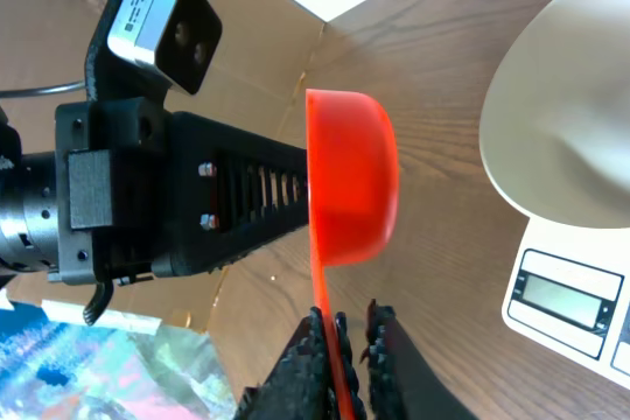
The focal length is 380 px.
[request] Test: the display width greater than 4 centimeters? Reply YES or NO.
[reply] NO
